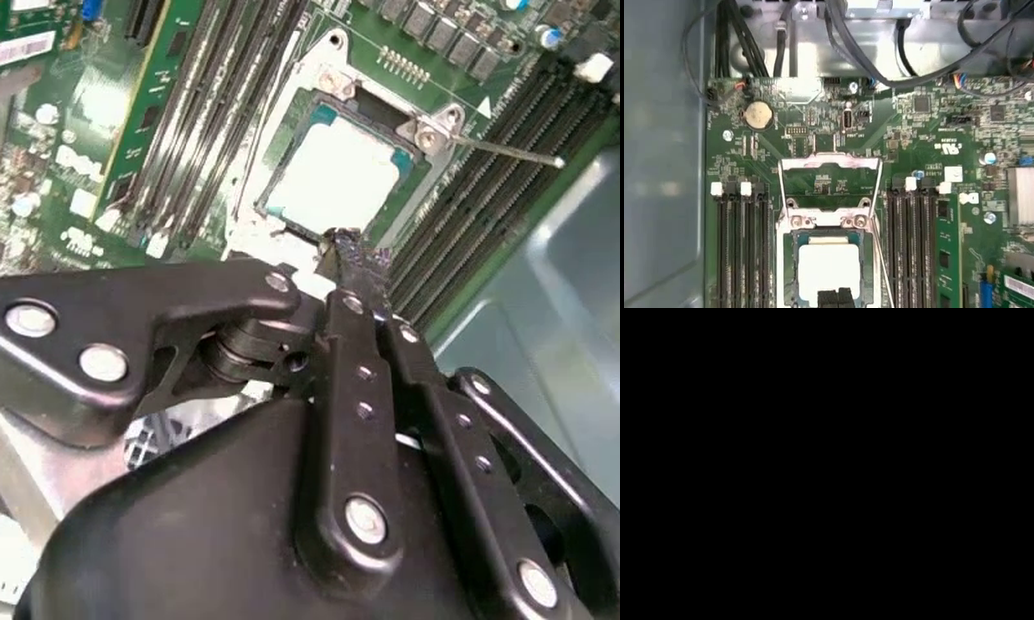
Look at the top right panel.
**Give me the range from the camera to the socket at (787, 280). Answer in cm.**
23.4 centimeters

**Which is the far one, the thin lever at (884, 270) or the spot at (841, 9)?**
the thin lever at (884, 270)

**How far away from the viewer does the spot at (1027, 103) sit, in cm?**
25.9 centimeters

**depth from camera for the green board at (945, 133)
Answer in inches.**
10.0 inches

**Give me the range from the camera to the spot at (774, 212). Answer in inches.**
9.5 inches

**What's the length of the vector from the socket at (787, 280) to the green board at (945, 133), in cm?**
16.0 centimeters

